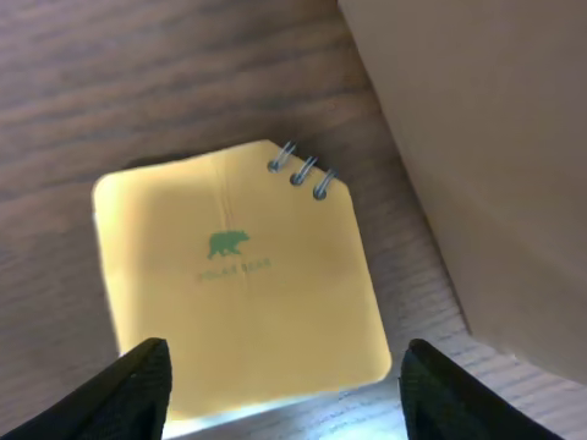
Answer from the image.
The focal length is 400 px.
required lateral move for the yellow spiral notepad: Left
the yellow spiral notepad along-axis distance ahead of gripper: 3.2 cm
